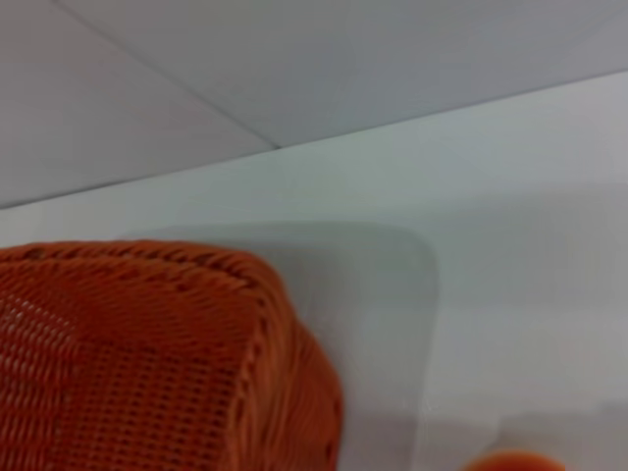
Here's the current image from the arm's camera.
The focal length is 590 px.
Query: At what distance from the camera does the basket at (147, 354) appear?
Result: 37cm
Query: At what distance from the camera does the spot at pixel (140, 361) appear?
Result: 37cm
Query: At what distance from the camera does the spot at pixel (171, 381) appear?
Result: 35cm
Query: At what distance from the camera does the spot at pixel (90, 140) appear?
Result: 40cm
Query: At what distance from the camera does the spot at pixel (245, 438) appear?
Result: 19cm
Query: At what distance from the camera does the spot at pixel (419, 221) appear?
Result: 30cm
Query: What is the Euclidean distance between the spot at pixel (419, 221) and the spot at pixel (90, 140)?
Result: 23cm
Query: Could you work out the distance between the basket at (147, 354) and the spot at pixel (171, 381)?
Result: 3cm
